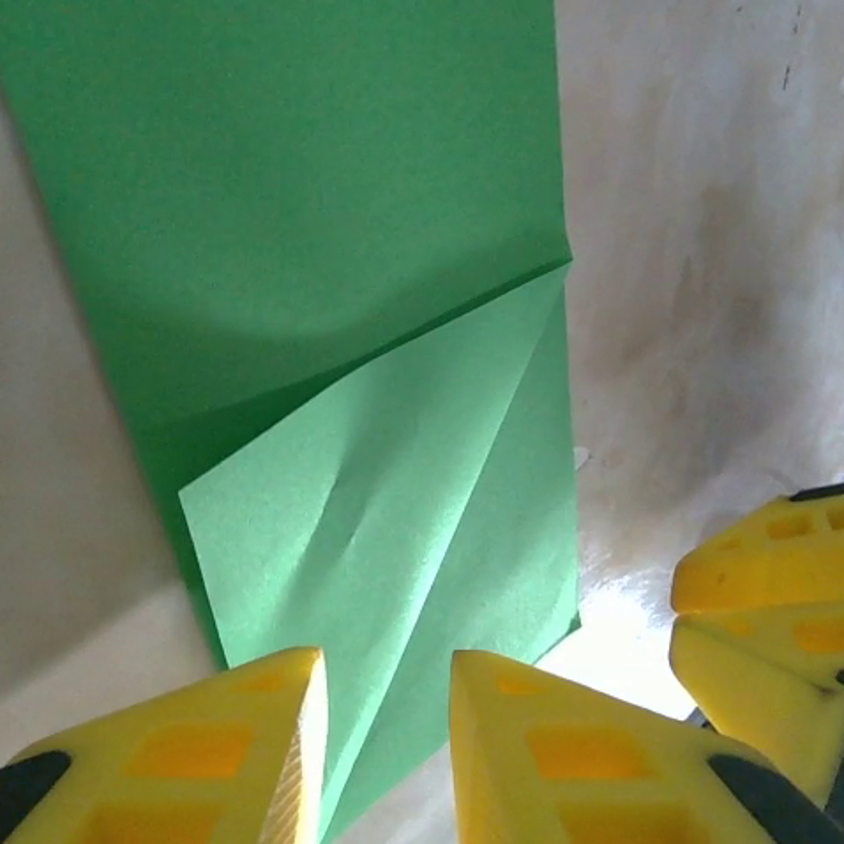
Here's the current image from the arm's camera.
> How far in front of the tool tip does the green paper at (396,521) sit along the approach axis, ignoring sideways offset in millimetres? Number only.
45
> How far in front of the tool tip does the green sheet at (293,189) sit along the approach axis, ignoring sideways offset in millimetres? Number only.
40
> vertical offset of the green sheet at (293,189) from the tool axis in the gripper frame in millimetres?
59 up
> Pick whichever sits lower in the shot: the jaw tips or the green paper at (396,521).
the jaw tips
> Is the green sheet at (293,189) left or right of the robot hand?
left
